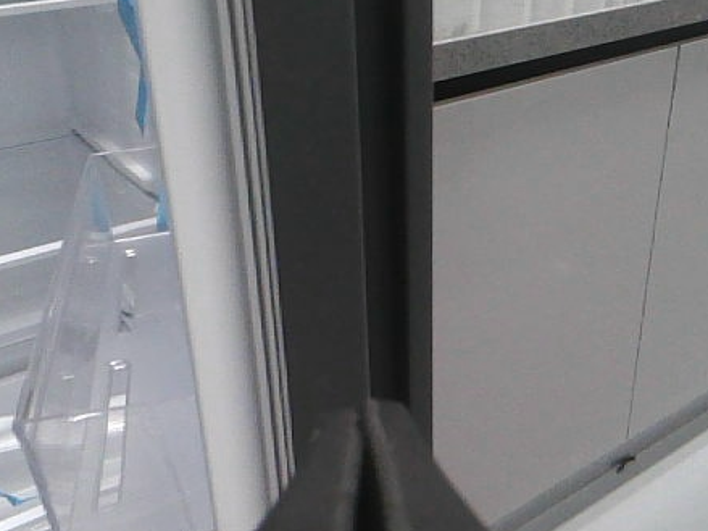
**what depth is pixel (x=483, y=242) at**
Roughly 0.918m.

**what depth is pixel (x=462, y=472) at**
Roughly 1.067m.

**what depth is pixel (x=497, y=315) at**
Roughly 0.988m.

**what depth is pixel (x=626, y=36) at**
Roughly 0.937m.

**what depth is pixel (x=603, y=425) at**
Roughly 1.241m.

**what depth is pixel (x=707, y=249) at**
Roughly 1.228m.

